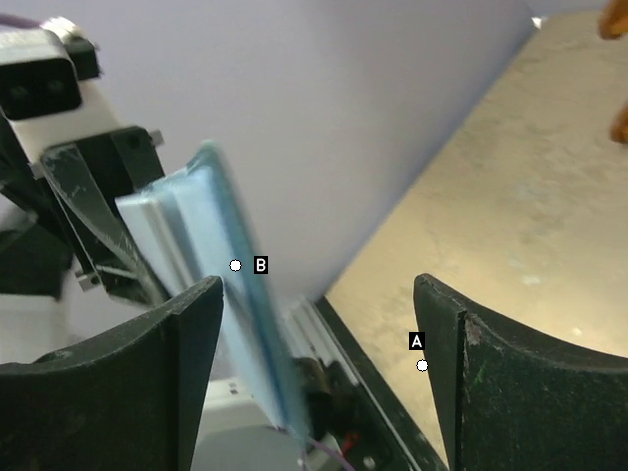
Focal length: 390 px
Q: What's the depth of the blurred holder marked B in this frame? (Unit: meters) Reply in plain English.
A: It's about 0.133 m away.
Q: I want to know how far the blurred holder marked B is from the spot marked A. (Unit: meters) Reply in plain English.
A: About 0.495 m.
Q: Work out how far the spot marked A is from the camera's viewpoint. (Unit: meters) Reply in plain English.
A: Depth: 0.561 m.
